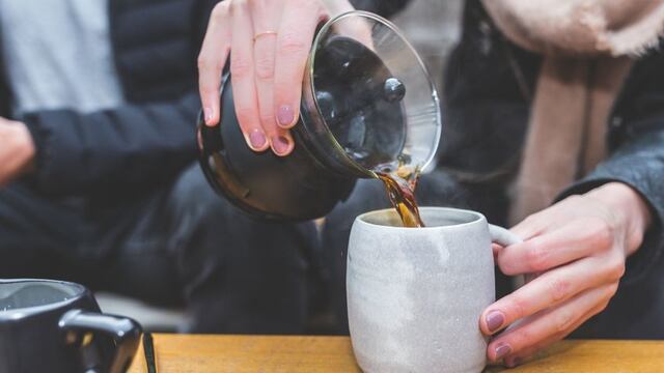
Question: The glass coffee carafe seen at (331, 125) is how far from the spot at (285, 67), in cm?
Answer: I get 4.8 centimetres.

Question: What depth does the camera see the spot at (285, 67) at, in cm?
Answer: The spot at (285, 67) sits about 64.2 centimetres away.

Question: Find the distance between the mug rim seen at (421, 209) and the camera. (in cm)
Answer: Estimated at 66.6 centimetres.

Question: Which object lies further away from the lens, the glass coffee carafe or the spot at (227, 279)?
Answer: Looks like the spot at (227, 279).

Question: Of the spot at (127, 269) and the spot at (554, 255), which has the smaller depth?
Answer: That's the spot at (554, 255).

